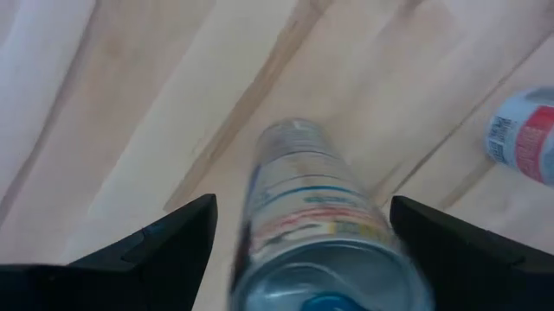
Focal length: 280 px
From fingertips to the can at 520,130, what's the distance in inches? 5.8
